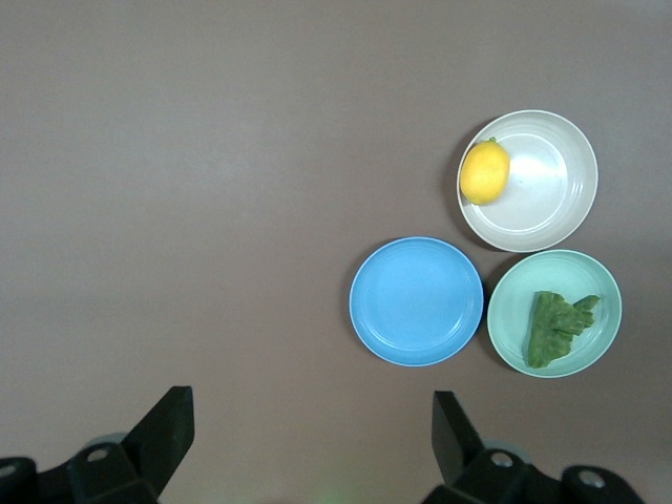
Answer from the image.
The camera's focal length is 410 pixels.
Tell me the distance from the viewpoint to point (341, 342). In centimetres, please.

64.2 centimetres.

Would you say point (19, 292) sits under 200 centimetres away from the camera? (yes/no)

Yes.

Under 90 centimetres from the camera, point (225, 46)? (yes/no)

Yes.

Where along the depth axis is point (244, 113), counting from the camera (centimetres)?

59.0 centimetres.

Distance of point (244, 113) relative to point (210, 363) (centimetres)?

39.1 centimetres.

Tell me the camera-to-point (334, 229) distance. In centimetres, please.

61.4 centimetres.

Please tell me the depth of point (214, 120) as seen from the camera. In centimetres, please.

59.2 centimetres.

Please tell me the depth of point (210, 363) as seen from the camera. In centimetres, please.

65.1 centimetres.

